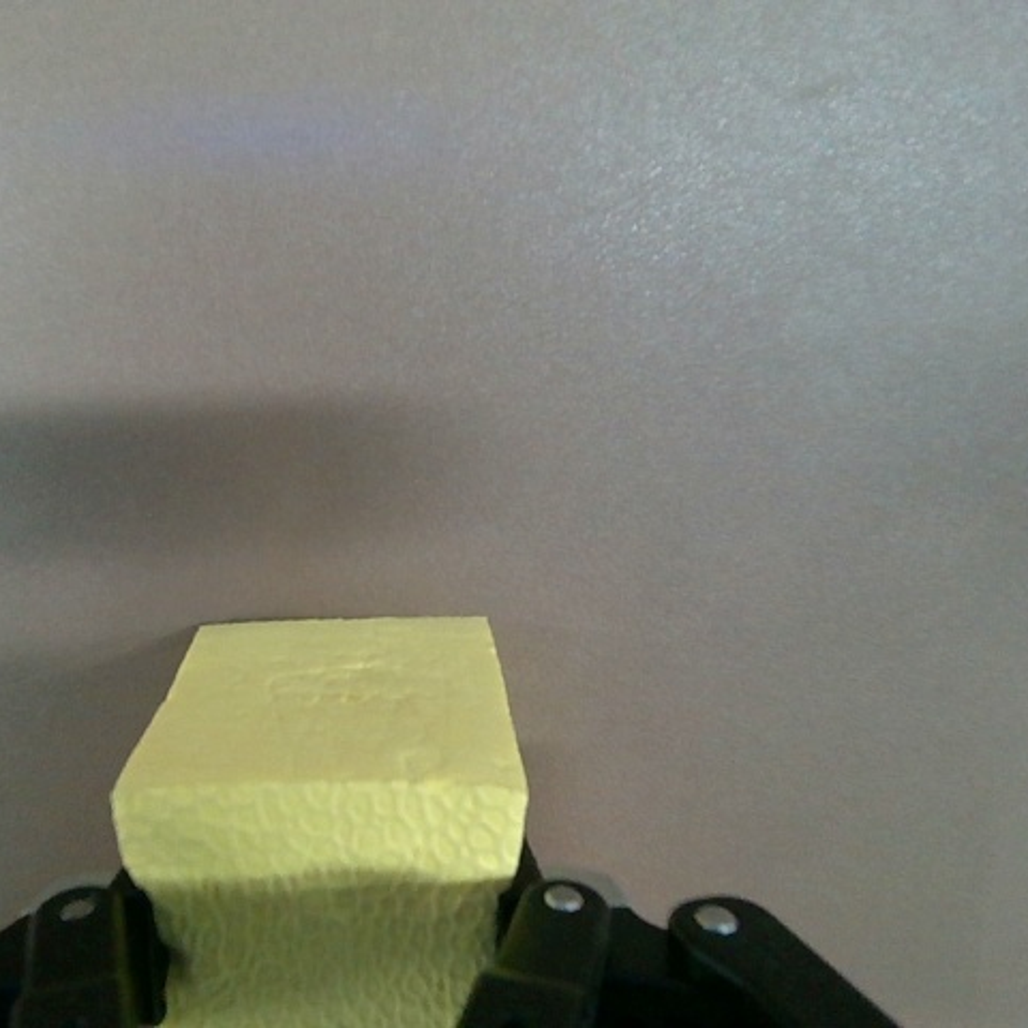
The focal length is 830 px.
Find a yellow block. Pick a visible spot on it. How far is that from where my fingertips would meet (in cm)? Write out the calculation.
Where the fingertips would meet: at (342, 819), depth ≈ 16.4 cm
Yellow block: at (318, 802), depth ≈ 10.8 cm
Ahead = object depth − fingertip depth = 10.8 − 16.4 = -5.6 cm
Right of the fingertips ≈ 0.0 cm
Down from the fingertips ≈ -2.2 cm
Distance = √(ahead² + right² + down²) = √((-5.6)² + 0.0² + (-2.2)²) = 6.0 cm
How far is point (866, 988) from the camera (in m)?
0.187
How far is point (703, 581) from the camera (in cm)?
16.8
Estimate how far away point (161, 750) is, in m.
0.117
